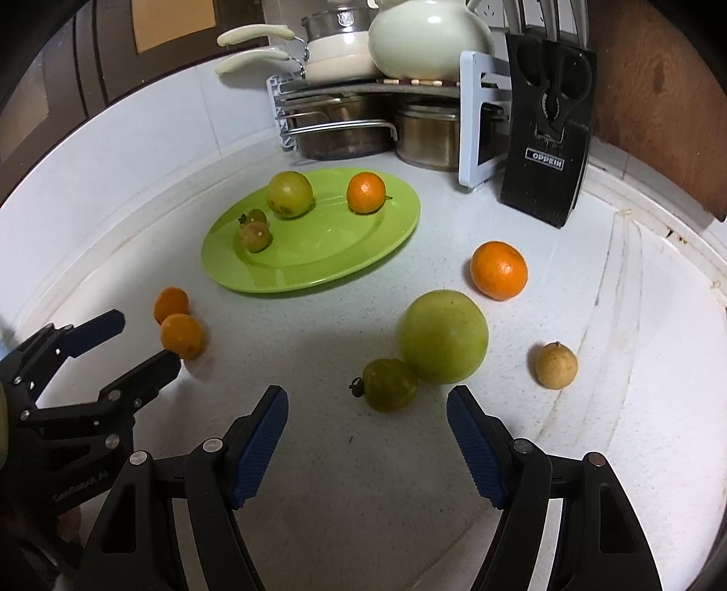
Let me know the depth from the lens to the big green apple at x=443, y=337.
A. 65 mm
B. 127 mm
B. 127 mm
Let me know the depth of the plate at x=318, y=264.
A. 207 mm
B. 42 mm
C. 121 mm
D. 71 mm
A. 207 mm
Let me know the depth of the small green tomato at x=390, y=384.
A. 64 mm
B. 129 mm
B. 129 mm
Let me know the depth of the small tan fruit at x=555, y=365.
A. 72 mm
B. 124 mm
B. 124 mm
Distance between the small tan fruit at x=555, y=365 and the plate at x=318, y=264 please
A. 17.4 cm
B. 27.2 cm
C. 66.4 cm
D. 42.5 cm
A. 17.4 cm
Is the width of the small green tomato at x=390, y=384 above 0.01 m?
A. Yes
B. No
A. Yes
